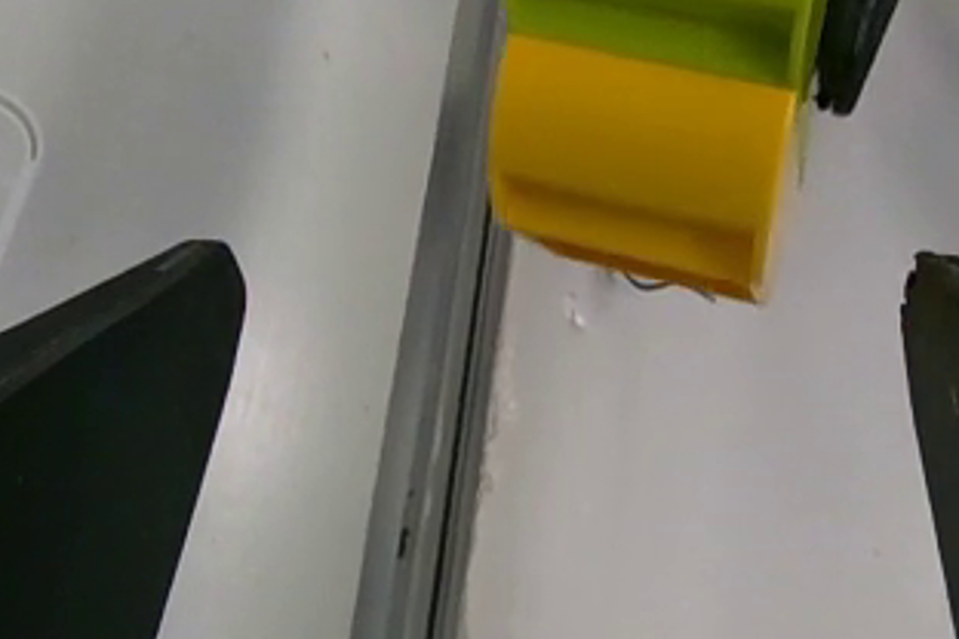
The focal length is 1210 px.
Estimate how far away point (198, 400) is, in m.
0.136
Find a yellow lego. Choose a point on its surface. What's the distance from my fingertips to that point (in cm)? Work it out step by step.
Where the fingertips would meet: at (556, 278), depth: about 14.9 cm
Yellow lego: at (647, 161), depth: about 12.5 cm
Ahead = object depth - fingertip depth = 12.5 - 14.9 = -2.4 cm
Right of the fingertips: about 1.0 cm
Down from the fingertips: about -1.5 cm
Total distance = sqrt(ahead^2 + right^2 + down^2) = sqrt((-2.4)^2 + 1.0^2 + (-1.5)^2) = 3.0 cm
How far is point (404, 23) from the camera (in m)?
0.560
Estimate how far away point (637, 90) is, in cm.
12.5
